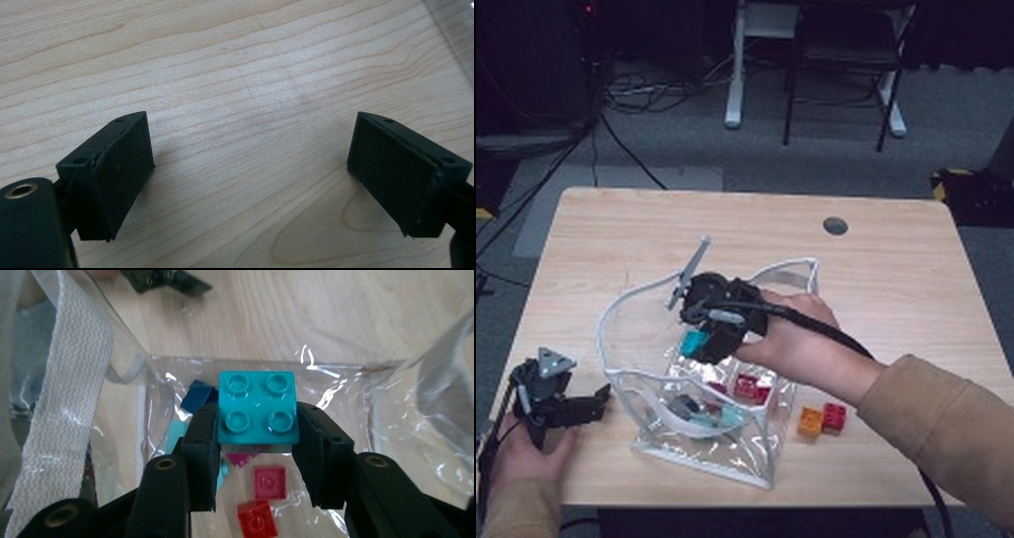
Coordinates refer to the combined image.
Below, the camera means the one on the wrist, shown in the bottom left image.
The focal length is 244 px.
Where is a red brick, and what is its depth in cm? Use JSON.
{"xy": [256, 519], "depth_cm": 22.5}
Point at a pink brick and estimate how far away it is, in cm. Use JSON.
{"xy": [269, 482], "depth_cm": 23.7}
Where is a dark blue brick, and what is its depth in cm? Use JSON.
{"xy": [197, 393], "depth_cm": 22.7}
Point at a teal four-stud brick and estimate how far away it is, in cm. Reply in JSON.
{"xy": [257, 408], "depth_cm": 10.3}
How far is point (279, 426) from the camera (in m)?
0.10
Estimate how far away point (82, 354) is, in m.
0.11
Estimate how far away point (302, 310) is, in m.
0.26
